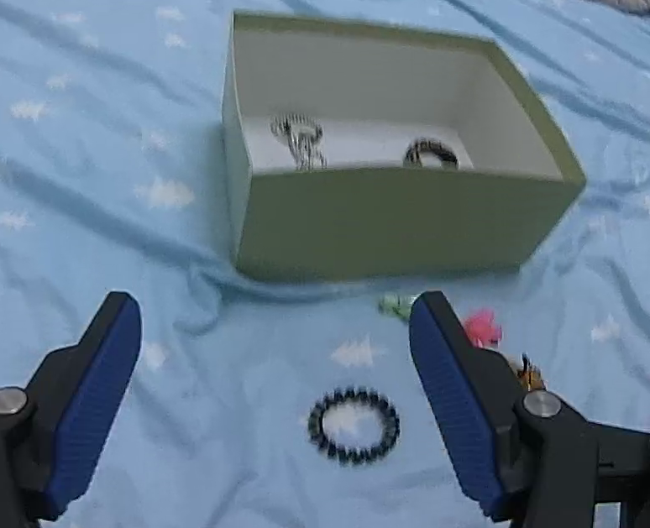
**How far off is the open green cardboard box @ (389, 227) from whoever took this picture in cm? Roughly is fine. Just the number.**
33

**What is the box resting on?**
A light blue patterned cloth

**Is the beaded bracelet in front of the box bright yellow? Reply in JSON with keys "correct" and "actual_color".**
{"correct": false, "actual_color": "dark, nearly black"}

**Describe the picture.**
A gripper with two blue-padded fingers is over a dark beaded bracelet on a light blue cloth, near an open green box holding jewelry and a few small colorful items.

